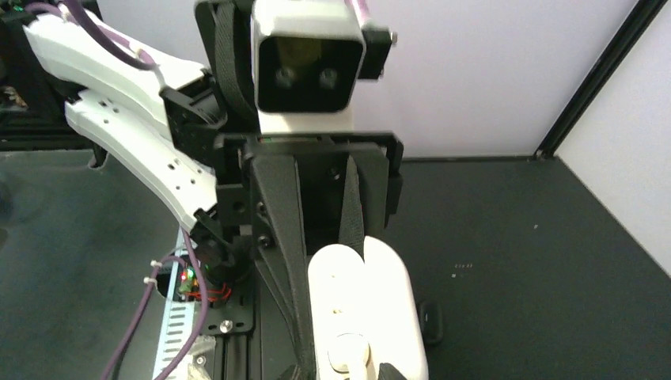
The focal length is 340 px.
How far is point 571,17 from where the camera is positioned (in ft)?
2.098

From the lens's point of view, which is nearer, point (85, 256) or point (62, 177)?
point (85, 256)

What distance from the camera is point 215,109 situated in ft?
0.877

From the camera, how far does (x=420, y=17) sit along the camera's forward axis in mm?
597

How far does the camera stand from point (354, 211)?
15.6 cm

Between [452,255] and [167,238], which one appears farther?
[452,255]

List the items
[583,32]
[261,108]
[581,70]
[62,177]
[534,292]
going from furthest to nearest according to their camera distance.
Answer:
1. [581,70]
2. [583,32]
3. [62,177]
4. [534,292]
5. [261,108]

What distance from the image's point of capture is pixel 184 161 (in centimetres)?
40.4

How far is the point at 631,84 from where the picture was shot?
673 millimetres

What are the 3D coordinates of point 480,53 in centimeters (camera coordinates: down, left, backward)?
(-27.0, -29.2, -66.7)

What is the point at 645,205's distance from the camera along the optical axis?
661 millimetres

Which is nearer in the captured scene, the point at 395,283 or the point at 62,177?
the point at 395,283

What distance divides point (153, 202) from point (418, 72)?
21.76 inches

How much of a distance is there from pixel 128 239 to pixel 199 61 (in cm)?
32.3

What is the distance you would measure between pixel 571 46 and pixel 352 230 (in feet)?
2.553

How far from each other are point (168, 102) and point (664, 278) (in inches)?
32.12

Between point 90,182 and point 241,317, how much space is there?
0.391 metres

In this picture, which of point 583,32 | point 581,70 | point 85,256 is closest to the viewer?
point 85,256

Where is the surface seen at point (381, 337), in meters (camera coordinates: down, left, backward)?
(0.051, -0.017, -0.118)

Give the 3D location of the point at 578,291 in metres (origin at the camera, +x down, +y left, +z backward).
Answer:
(0.165, -0.405, -0.557)

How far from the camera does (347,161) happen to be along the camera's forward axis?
16.6 cm

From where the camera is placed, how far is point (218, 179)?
176mm

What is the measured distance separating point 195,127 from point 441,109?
617 millimetres
